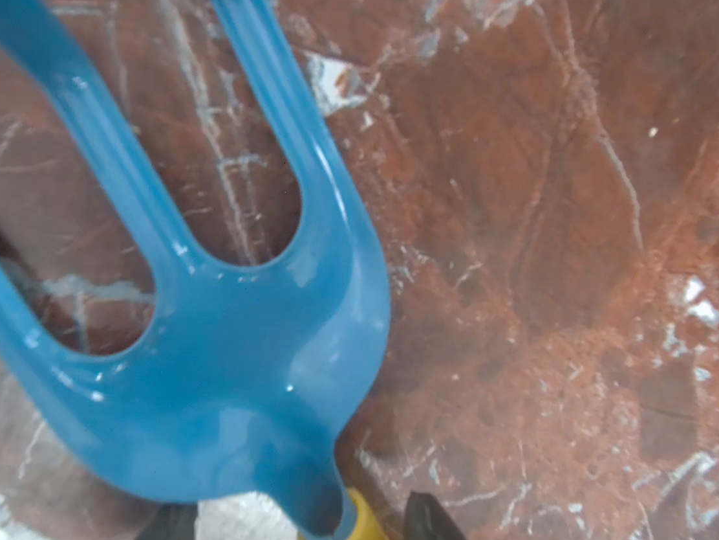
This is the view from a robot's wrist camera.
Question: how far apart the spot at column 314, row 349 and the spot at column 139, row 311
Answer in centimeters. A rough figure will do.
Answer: The distance is about 4 cm.

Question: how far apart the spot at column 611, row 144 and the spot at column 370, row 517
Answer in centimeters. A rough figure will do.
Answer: The distance is about 10 cm.

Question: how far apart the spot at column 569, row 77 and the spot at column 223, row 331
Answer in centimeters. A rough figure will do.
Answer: The distance is about 9 cm.

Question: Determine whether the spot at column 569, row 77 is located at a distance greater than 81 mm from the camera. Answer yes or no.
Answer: yes

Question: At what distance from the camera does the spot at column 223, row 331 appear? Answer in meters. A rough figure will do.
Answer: It's roughly 0.08 m from the lens.

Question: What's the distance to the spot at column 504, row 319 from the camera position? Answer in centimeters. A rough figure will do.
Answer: About 11 cm.

